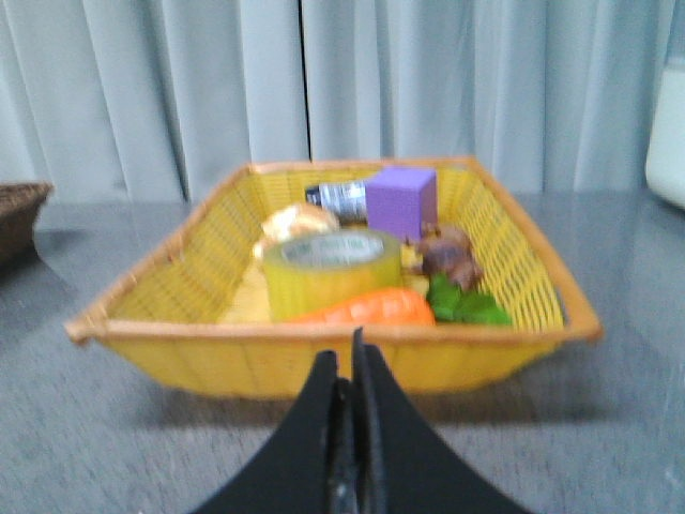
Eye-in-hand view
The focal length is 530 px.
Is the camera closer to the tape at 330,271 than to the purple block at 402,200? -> Yes.
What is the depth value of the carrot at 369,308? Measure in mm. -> About 348mm.
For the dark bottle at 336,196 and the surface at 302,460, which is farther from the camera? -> It's the dark bottle at 336,196.
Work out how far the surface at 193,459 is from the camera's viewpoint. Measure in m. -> The surface at 193,459 sits about 0.290m away.
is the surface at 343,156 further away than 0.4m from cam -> Yes.
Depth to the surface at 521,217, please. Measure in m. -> 0.419m.
